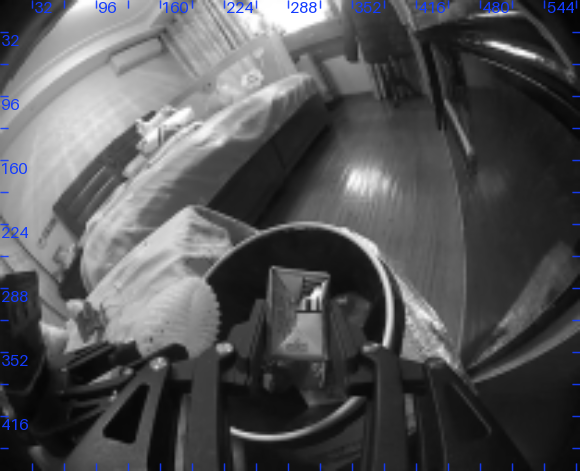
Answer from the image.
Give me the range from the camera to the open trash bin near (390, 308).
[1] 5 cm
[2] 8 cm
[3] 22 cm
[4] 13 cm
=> 4
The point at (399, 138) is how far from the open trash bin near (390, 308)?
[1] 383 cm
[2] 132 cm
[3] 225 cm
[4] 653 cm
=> 2
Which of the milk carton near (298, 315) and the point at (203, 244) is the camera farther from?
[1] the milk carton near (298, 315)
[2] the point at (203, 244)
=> 2
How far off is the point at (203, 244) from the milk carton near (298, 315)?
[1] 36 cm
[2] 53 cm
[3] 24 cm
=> 3
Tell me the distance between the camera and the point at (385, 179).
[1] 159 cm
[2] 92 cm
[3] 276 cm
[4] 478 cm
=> 2
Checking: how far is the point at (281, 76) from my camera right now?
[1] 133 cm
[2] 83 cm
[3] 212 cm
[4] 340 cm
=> 1
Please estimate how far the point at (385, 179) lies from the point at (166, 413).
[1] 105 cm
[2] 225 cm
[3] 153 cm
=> 1
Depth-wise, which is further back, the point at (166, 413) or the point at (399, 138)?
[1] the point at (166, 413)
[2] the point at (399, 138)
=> 2
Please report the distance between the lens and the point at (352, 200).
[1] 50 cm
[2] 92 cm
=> 2
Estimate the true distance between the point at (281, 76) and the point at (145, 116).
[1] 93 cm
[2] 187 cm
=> 2
